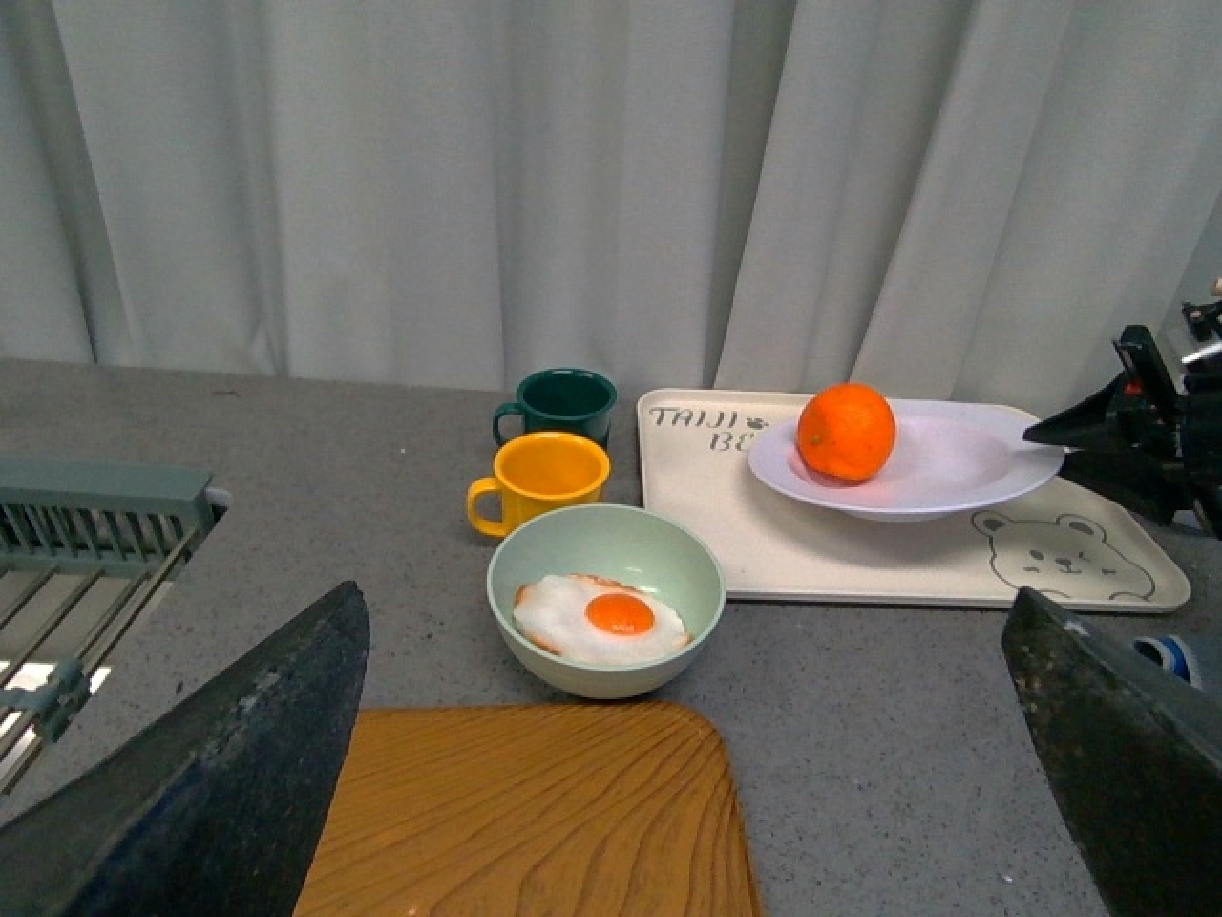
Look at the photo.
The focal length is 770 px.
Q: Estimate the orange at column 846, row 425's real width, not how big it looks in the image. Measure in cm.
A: About 7.0cm across.
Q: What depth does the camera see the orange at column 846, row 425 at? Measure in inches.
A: About 21.7in.
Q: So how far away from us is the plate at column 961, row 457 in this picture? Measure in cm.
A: Estimated at 61.7cm.
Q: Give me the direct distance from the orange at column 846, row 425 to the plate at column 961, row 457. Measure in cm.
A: Around 13.4cm.
